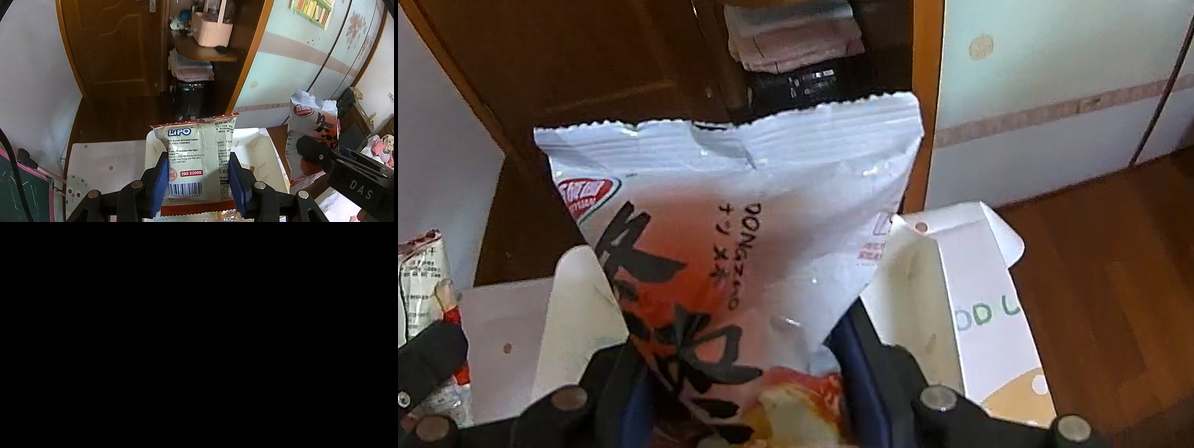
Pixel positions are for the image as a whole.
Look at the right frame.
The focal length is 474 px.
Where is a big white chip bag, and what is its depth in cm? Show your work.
Position in the image: (727, 241)
Endpoints: (727, 123), (755, 399)
Span in the image = √((755 - 727)² + (399 - 123)²) = 277 px
Actual span ≈ 5.5 cm
Distance from the camera = focal length · actual span / span in the image = 474 · 5.5 / 277 = 9.4 cm
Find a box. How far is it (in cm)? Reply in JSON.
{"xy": [991, 326], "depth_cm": 36.0}
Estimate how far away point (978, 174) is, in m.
1.019
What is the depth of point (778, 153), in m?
0.088
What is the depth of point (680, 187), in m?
0.089
